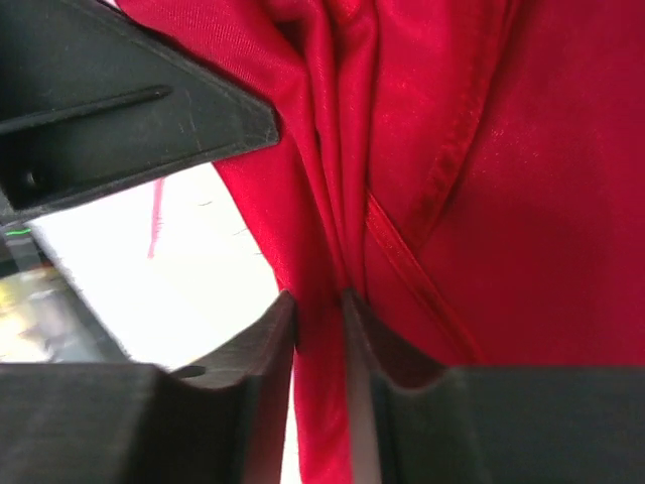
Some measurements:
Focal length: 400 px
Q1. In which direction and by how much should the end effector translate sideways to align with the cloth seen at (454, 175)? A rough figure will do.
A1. right 4 centimetres

